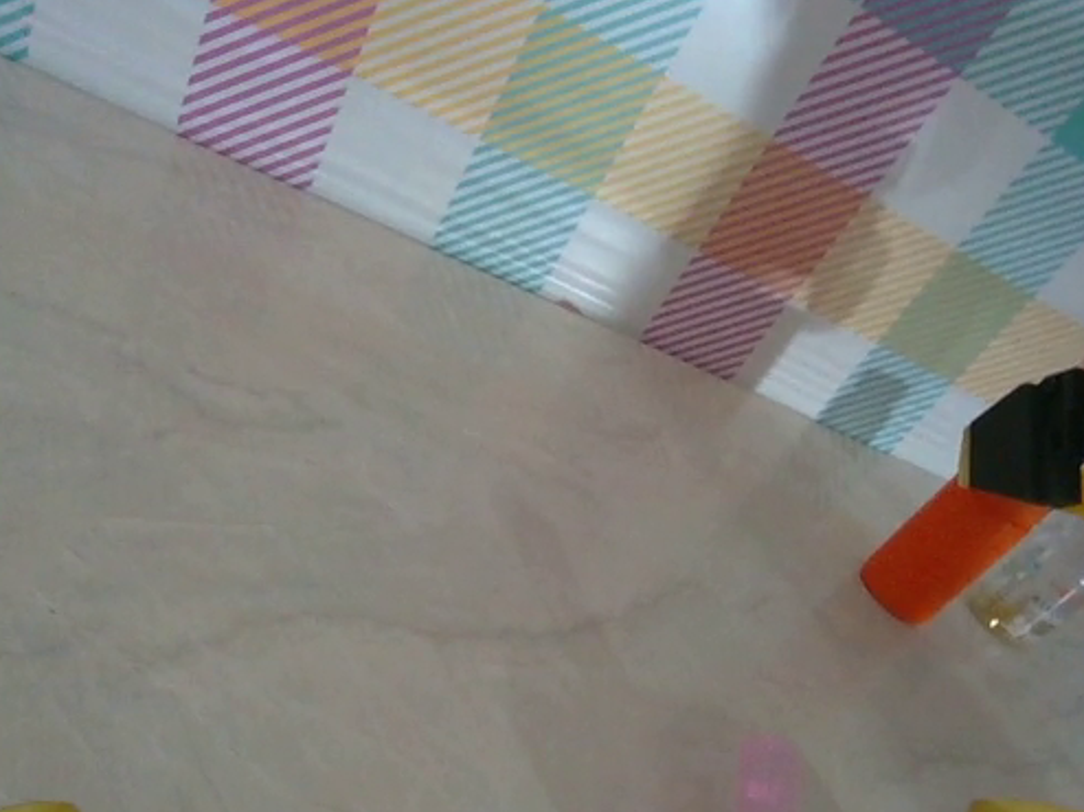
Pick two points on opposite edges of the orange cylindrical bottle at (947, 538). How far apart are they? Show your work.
Real span ≈ 5.2 cm
Edge pixels: (919, 509), (981, 574)
Span in the image = √((981 − 919)² + (574 − 509)²) = 90 px
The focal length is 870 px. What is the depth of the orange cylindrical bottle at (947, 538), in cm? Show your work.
Depth = focal length × real span / span in the image = 870 × 5.2 / 90 = 50.3 cm
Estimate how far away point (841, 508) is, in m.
0.618
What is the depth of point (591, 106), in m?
0.553
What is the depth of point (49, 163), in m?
0.441
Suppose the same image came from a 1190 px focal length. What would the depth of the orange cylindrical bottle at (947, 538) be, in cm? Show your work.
Depth = focal length × real span / span in the image = 1190 × 5.2 / 90 = 68.8 cm
